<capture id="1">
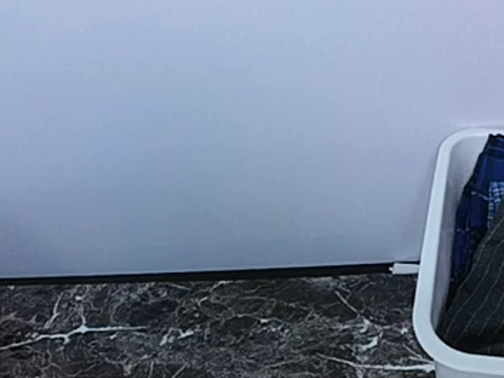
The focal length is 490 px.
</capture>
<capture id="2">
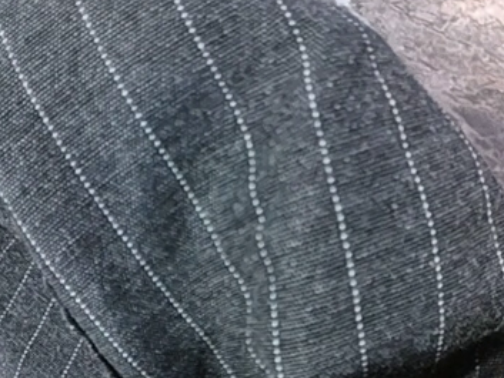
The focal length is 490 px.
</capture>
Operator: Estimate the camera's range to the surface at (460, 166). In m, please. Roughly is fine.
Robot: 0.07
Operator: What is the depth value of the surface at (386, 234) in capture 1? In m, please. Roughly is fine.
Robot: 0.57
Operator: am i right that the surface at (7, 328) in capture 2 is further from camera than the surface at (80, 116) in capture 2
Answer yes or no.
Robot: Yes
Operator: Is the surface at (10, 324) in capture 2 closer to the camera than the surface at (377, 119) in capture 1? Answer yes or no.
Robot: Yes
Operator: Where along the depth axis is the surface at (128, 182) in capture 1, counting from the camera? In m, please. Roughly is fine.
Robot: 0.60
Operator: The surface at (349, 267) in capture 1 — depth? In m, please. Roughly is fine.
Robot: 0.60
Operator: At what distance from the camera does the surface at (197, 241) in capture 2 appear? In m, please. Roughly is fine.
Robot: 0.09
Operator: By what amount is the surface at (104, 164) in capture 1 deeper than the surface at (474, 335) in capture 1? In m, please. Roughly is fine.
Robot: 0.27
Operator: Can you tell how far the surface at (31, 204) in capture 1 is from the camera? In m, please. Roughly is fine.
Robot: 0.66
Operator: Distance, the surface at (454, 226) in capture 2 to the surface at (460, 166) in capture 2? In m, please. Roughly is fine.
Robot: 0.01
